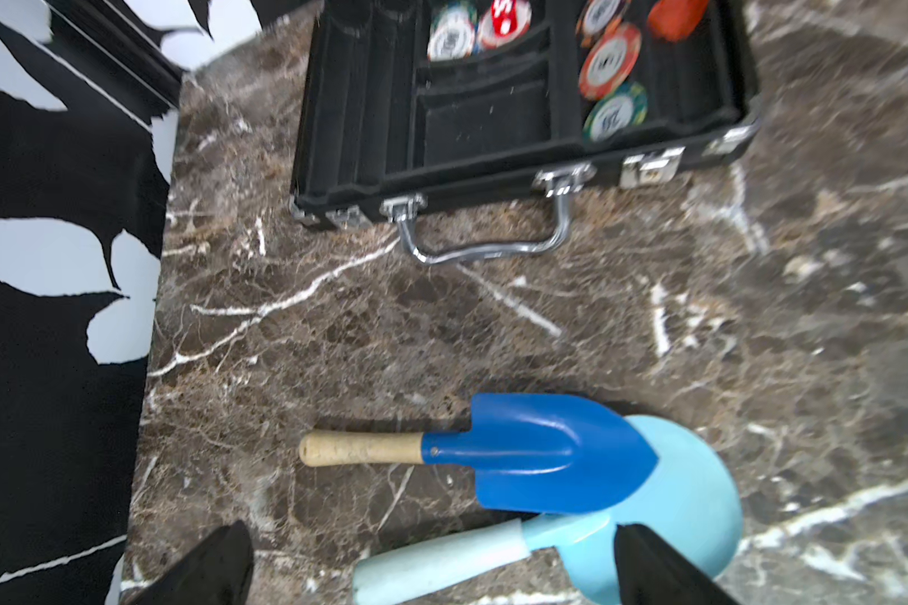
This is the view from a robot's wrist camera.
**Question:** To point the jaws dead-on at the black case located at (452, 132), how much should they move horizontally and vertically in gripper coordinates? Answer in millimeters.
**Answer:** right by 17 / up by 82

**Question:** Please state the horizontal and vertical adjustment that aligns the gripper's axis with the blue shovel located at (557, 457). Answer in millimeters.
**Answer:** right by 67 / down by 59

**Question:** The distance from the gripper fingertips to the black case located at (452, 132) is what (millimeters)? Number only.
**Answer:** 268

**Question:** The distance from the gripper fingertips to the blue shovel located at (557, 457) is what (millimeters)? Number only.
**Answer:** 124

